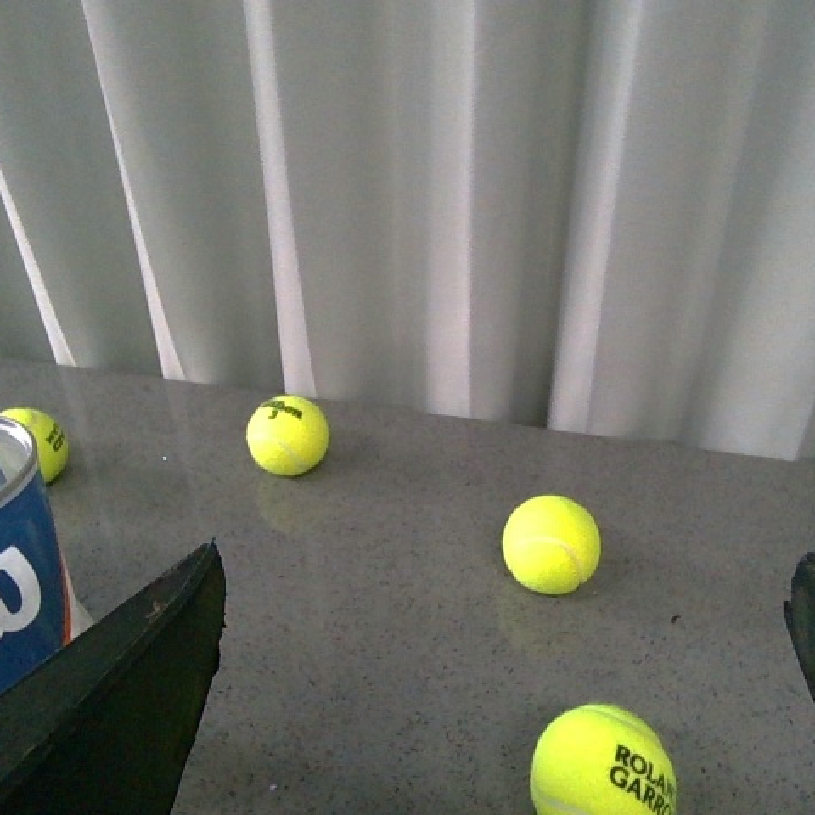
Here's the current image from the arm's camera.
TCP to the tennis ball at (600, 763) along tool axis:
0.106 m.
hand-cam up/down offset from the gripper's centerline to the tennis ball at (600, 763):
Down by 0.214 m.
lateral correction for the tennis ball at (600, 763):
Right by 0.063 m.
